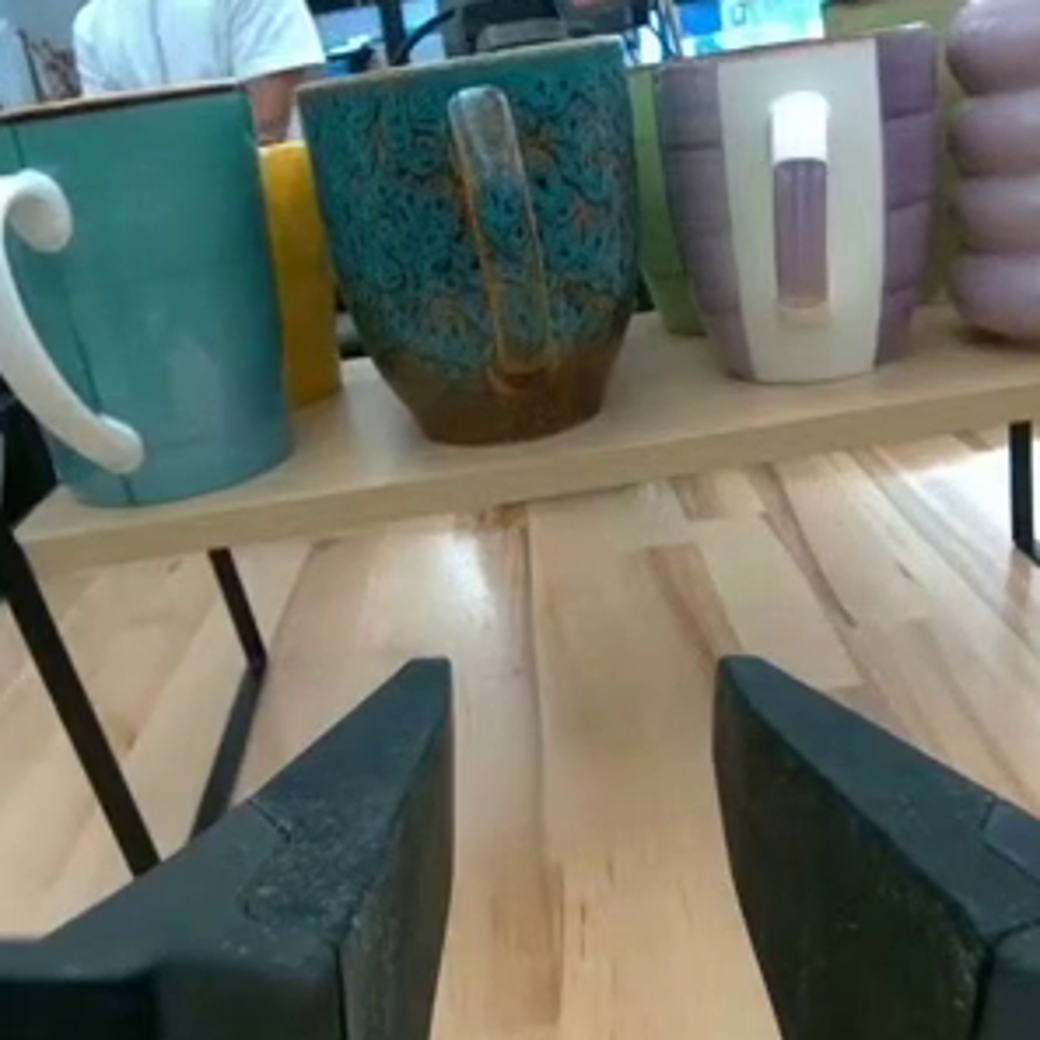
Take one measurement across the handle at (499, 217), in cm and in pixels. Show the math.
Real size ~ 8.3 cm
Endpoints: (477, 90), (528, 383)
Apparent size = sqrt((528 - 477)**2 + (383 - 90)**2) = 297 px
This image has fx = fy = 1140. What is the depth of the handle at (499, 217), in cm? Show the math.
Depth = focal length * real size / apparent size = 1140 * 8.3 / 297 = 31.9 cm
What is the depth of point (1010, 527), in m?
0.586
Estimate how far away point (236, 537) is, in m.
0.342
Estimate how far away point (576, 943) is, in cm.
35.3
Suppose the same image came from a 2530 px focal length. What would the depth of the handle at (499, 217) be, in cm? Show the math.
Depth = focal length * real size / apparent size = 2530 * 8.3 / 297 = 70.7 cm
